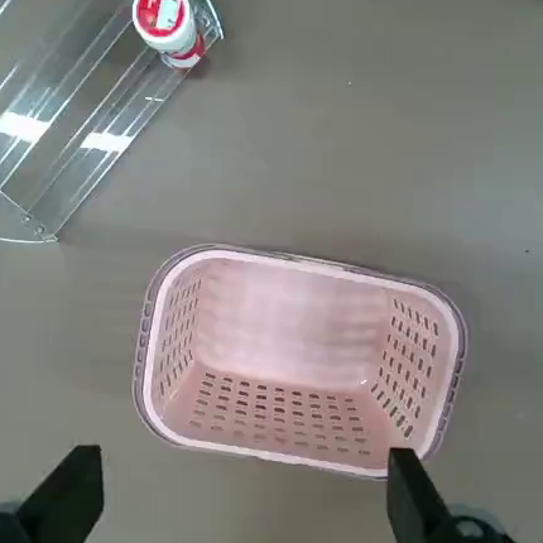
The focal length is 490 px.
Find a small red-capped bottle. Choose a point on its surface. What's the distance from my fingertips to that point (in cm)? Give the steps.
Where the fingertips would meet: at (247, 455), depth ≈ 15.6 cm
Small red-capped bottle: at (163, 15), depth ≈ 44.6 cm
Ahead = object depth − fingertip depth = 44.6 − 15.6 = 29.0 cm
Right of the fingertips ≈ -9.3 cm
Down from the fingertips ≈ -30.8 cm
Total distance = √(ahead² + right² + down²) = √(29.0² + (-9.3)² + (-30.8)²) = 43.3 cm
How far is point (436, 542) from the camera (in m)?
0.093
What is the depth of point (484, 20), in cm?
56.4
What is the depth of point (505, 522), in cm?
68.7
